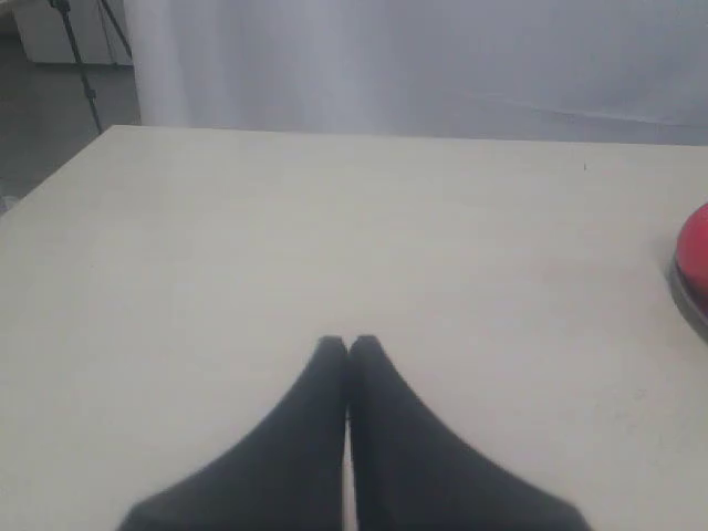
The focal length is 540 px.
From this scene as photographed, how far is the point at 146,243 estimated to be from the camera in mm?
466

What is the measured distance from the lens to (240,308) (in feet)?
1.30

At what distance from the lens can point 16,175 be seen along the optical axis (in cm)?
243.1

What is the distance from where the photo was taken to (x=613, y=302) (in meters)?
0.40

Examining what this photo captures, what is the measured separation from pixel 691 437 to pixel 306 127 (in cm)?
75.2

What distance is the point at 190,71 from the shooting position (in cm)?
86.4

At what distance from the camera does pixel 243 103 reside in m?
0.91

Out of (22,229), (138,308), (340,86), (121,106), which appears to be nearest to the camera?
(138,308)

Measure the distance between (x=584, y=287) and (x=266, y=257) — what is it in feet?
0.82

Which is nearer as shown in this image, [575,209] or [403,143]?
[575,209]

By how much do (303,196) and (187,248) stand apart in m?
0.13

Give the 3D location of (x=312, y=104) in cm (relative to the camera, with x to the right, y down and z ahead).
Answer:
(-6.6, -22.9, 91.4)

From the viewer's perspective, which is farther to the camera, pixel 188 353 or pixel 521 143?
pixel 521 143

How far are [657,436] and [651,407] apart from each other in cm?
2.0

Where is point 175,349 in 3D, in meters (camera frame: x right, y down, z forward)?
(-0.117, 0.072, 0.364)

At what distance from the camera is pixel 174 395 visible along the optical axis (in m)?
0.33

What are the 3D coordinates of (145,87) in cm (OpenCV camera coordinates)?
(-31.3, -23.2, 83.2)

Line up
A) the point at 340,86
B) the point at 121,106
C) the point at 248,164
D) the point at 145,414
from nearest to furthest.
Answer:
the point at 145,414 < the point at 248,164 < the point at 340,86 < the point at 121,106

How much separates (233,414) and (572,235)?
32.2 cm

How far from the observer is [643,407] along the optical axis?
1.048ft

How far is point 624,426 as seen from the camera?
1.014ft

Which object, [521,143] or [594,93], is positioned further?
[594,93]

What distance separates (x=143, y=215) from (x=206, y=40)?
0.45 metres
